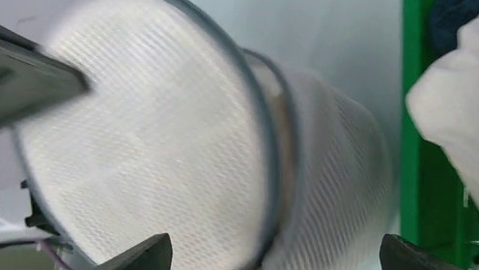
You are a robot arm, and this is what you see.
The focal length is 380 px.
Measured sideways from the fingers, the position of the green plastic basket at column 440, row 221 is 106 millimetres right.
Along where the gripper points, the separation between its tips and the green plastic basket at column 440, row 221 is 52 millimetres.
